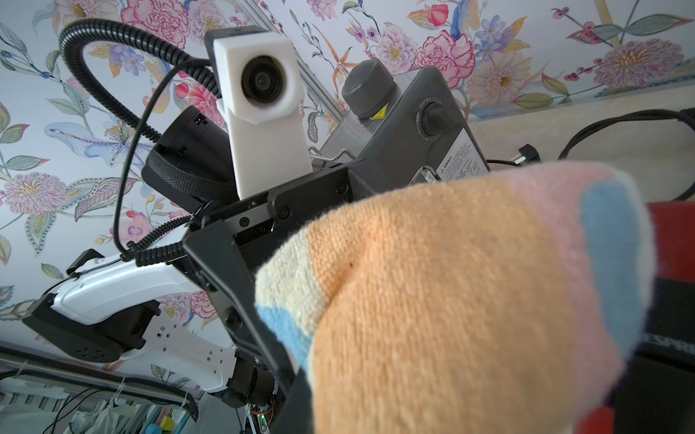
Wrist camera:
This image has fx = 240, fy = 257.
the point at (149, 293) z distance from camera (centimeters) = 28.4
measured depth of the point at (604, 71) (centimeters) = 41.8
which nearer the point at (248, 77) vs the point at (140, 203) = point at (248, 77)
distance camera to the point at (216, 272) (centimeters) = 10.2
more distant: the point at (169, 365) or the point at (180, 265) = point at (169, 365)
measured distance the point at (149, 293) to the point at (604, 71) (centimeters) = 76.1
